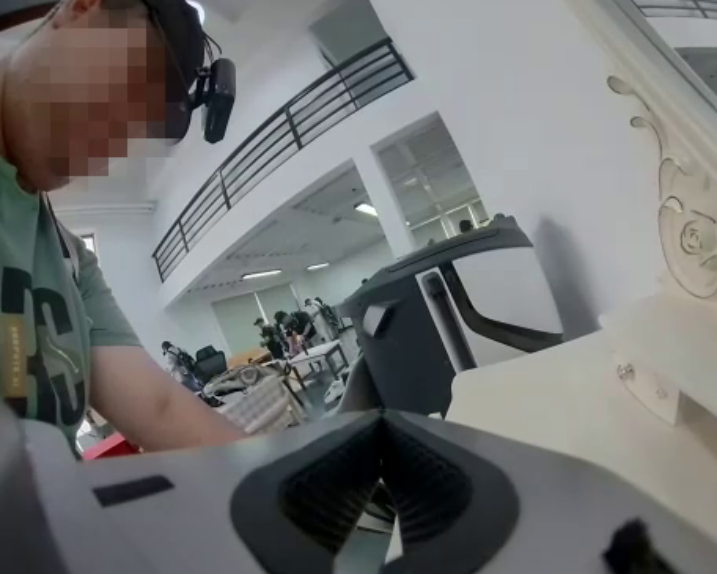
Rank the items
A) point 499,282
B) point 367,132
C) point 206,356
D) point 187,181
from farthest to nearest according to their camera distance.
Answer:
point 187,181, point 206,356, point 367,132, point 499,282

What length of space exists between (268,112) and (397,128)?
2231mm

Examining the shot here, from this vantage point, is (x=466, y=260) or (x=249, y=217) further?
(x=249, y=217)

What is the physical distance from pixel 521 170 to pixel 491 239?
44.7 cm

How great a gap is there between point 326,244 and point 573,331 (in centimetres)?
482.6

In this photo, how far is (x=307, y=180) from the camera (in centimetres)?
276.4

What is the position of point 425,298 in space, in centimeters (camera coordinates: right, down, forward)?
(19.3, 3.2, 67.1)

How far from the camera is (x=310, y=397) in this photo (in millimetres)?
3146

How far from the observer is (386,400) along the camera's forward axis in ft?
2.629

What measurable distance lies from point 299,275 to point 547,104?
18.994 feet

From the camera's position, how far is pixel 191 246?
13.424 feet

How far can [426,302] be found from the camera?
67.1cm

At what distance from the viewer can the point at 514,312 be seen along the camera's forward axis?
58.4cm

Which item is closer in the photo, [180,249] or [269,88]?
[269,88]

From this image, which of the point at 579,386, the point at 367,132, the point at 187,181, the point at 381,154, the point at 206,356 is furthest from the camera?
the point at 187,181

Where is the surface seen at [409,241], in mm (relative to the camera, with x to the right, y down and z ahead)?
(521, -472, 2382)

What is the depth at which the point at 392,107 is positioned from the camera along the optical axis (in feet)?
7.199

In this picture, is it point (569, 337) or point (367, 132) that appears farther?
point (367, 132)

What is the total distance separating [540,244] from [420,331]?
0.717 meters

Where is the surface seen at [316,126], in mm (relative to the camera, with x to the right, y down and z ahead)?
(-577, -2098, 2791)

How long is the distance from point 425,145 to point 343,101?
3.966 feet

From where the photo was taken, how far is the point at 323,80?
2664mm

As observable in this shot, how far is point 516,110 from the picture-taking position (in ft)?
1.753
